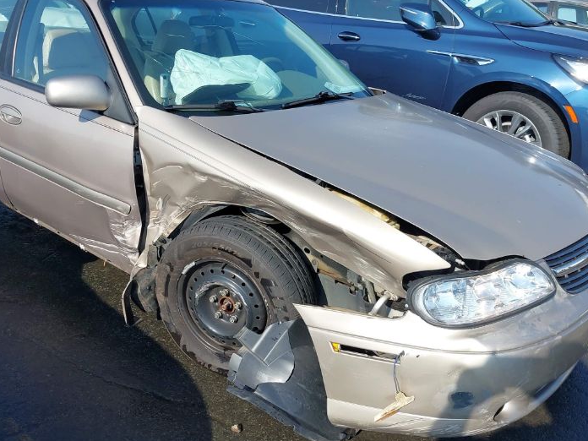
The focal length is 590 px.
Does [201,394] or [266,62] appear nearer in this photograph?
[201,394]

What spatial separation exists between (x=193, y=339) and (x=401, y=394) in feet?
3.63

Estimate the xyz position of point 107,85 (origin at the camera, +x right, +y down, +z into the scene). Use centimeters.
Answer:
(-88, -64, 278)

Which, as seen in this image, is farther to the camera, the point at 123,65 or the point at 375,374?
the point at 123,65

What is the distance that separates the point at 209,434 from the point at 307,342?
0.59 m

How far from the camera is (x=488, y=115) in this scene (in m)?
5.04

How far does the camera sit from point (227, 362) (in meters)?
2.67

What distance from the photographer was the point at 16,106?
3211 mm

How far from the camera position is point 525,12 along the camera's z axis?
221 inches

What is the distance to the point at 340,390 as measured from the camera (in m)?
2.12

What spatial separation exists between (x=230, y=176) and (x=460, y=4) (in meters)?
3.81

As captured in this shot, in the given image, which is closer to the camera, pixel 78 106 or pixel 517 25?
pixel 78 106

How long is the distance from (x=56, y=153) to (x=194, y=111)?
0.83 meters

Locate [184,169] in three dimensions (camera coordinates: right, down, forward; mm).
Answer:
(-475, -222, 2549)

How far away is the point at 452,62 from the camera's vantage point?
5.12m

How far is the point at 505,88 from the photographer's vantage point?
16.4ft

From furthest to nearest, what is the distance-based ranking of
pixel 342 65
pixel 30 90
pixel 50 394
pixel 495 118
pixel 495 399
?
1. pixel 495 118
2. pixel 342 65
3. pixel 30 90
4. pixel 50 394
5. pixel 495 399

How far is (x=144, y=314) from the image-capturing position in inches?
129

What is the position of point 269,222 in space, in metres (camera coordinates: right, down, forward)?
(-0.11, 0.01, 2.51)

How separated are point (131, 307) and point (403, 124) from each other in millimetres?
1636

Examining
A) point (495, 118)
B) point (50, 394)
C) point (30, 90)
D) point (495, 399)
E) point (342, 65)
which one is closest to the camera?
point (495, 399)

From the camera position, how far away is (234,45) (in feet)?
11.0

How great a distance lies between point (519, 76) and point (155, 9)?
3.04 metres
